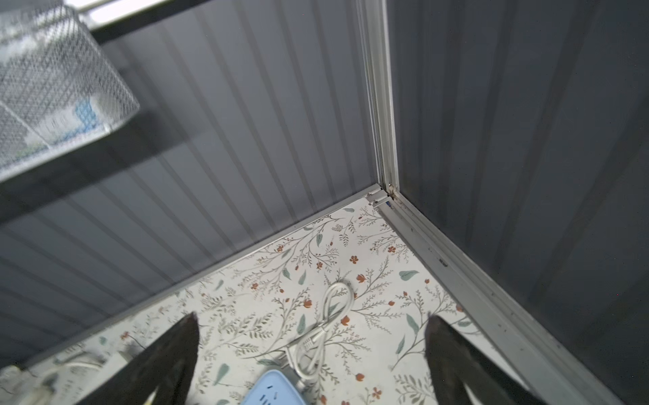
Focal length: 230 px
How far do you have to raise or lower the gripper, in its own frame, to point straight at the blue square socket block (centimeters)? Answer in a sentence.
Shift 27.6 centimeters down to line up.
How much distance separates the camera from the blue square socket block (centimeters)? Tell me briefly.
About 31.2 centimeters from the camera.
Estimate how far the blue square socket block sits to the left or right of the gripper tips. In centimeters, please. Tell me briefly.
Around 5.1 centimeters to the left.
